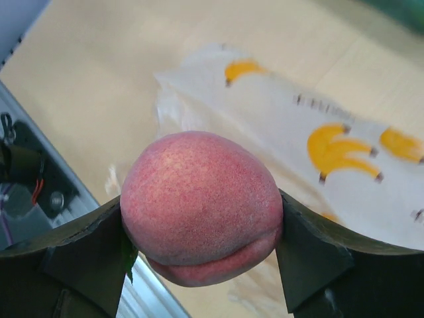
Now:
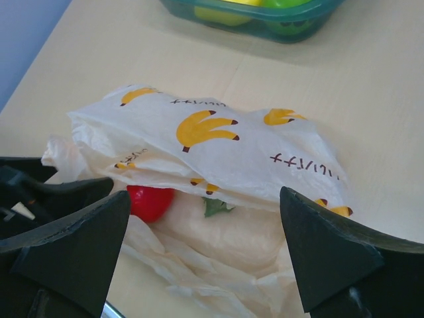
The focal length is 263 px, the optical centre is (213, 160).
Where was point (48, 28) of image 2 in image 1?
out of view
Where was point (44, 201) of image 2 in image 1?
moved
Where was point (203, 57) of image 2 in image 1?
[303, 23]
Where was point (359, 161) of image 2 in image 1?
out of view
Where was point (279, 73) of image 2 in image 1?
[398, 74]
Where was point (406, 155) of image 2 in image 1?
out of view
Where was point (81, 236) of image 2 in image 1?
on the gripper
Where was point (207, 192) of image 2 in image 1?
hidden
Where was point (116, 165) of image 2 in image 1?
moved
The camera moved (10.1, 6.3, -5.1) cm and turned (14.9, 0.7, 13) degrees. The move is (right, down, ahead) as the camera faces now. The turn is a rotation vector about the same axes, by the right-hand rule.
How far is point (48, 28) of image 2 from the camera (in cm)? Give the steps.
Match in image 1: out of view, so can't triangulate
Depth ≈ 64.7 cm
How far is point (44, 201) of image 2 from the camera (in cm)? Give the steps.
Match in image 1: it moved, so can't triangulate
Depth ≈ 21.0 cm
